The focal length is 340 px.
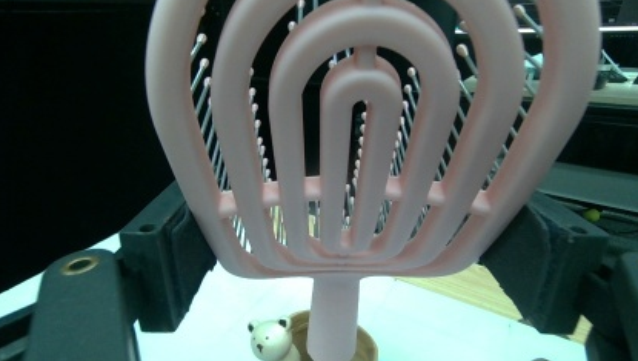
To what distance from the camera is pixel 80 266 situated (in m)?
0.07

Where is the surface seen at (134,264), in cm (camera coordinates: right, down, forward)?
(-3.8, 1.7, 6.9)

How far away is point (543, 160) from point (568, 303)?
0.03m

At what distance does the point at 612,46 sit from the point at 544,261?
1.52 meters

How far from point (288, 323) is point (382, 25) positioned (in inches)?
7.88

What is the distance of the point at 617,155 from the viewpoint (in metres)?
1.30

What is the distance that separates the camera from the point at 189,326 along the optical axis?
34.1 centimetres

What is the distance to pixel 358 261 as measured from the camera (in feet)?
0.30

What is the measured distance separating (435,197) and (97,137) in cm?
117.0

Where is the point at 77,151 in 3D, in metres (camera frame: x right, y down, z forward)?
(-0.710, -0.086, 0.973)

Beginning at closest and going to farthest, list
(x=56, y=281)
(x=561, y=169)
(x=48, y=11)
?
(x=56, y=281)
(x=48, y=11)
(x=561, y=169)

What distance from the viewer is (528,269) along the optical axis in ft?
0.25

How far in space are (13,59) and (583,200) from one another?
197.5 cm

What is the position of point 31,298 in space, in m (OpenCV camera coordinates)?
(-0.331, 0.136, 0.381)

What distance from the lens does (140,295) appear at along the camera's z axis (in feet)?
0.23

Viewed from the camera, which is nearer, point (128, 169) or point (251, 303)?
point (251, 303)

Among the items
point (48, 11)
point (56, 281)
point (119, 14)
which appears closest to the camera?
point (56, 281)

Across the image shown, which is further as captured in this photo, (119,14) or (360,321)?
(119,14)

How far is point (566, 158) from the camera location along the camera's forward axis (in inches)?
55.05

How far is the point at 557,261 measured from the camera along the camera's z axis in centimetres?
6.9

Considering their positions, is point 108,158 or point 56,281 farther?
point 108,158

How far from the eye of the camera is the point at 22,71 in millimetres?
823

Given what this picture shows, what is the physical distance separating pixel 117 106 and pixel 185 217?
44.93 inches
